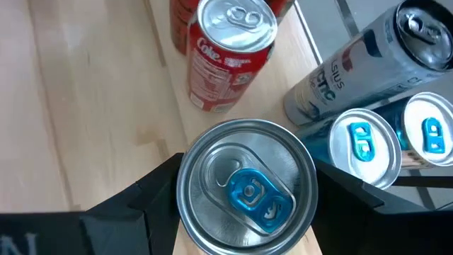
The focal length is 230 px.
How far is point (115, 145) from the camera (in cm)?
28.0
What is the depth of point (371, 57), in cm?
15.7
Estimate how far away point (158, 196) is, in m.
0.070
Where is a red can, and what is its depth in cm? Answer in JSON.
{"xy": [233, 24], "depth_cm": 15.4}
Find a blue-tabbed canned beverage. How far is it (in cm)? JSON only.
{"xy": [417, 115], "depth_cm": 15.5}
